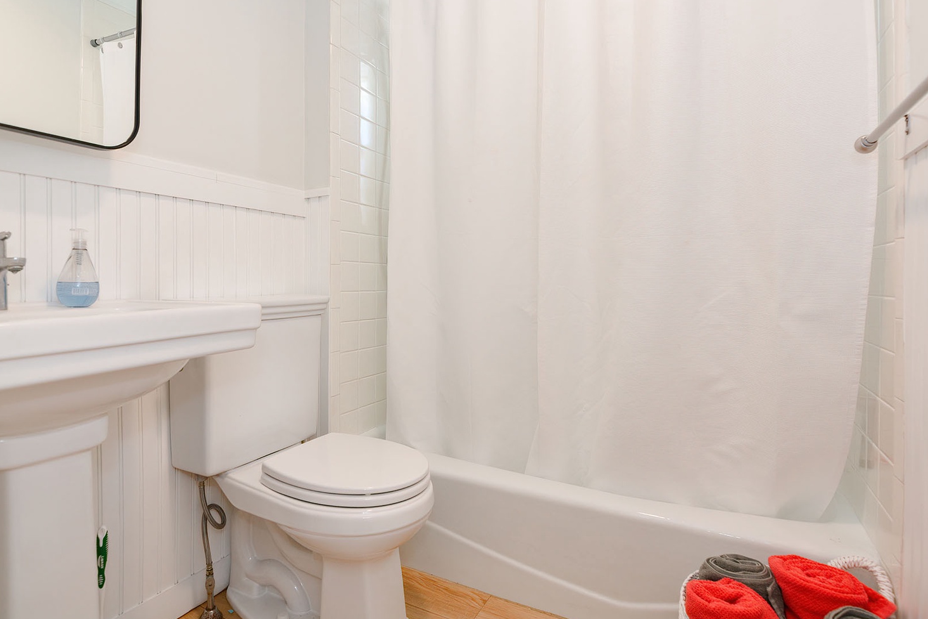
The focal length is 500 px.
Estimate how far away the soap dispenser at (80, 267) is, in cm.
103.7
